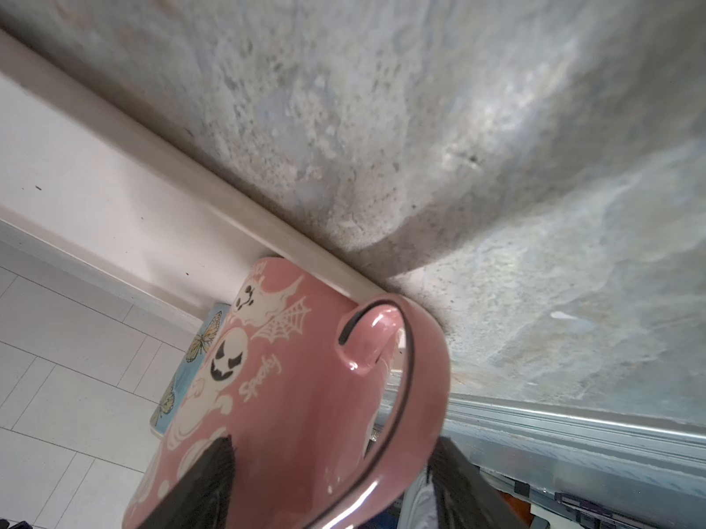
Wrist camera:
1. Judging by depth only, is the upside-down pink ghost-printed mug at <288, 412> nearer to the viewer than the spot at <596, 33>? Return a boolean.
false
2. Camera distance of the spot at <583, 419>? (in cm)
18 centimetres
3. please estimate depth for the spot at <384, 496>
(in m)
0.07 metres
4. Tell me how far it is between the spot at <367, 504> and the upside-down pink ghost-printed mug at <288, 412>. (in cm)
4 centimetres
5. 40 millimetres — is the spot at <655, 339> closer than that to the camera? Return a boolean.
false
